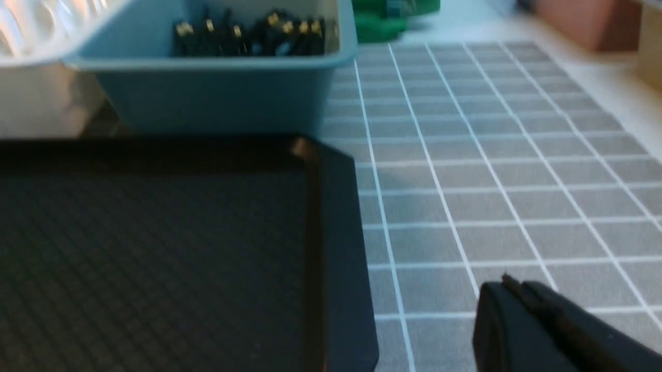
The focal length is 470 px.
depth at pixel [61, 156] = 38.7cm
pixel [245, 254] z-depth = 30.1cm
pixel [208, 230] depth value = 31.9cm
dist pixel [61, 156] to pixel [376, 137] = 26.3cm
